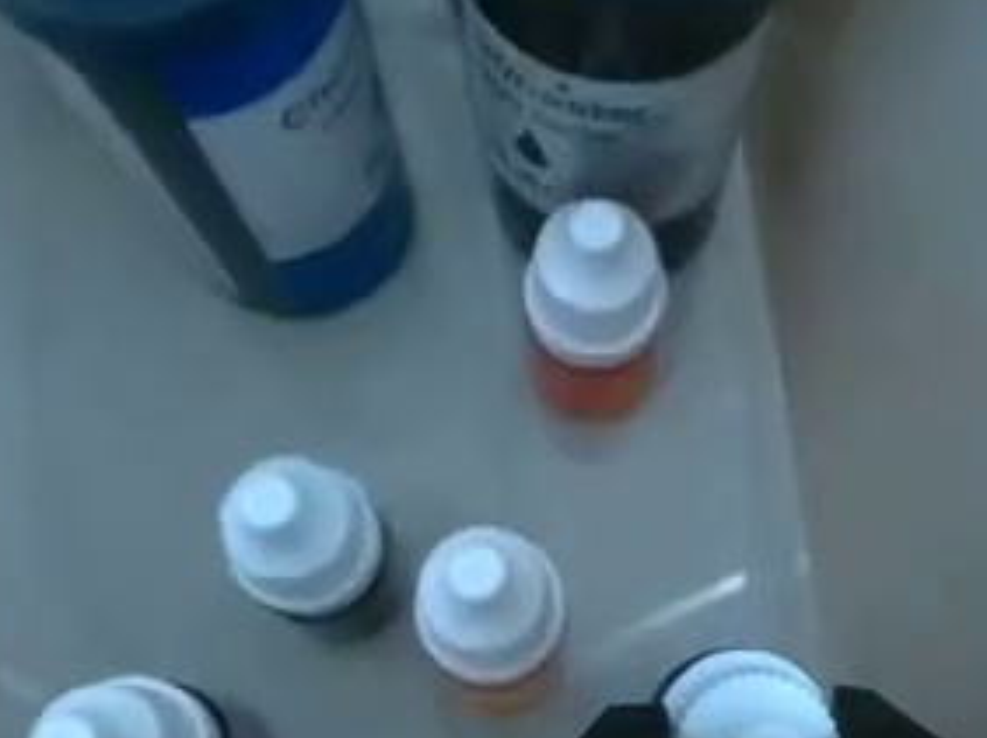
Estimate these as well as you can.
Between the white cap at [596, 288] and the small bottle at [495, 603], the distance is 3.9cm.
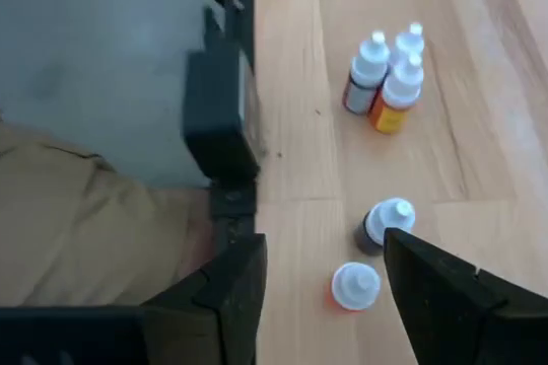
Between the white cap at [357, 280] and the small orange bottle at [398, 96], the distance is 9.5cm.
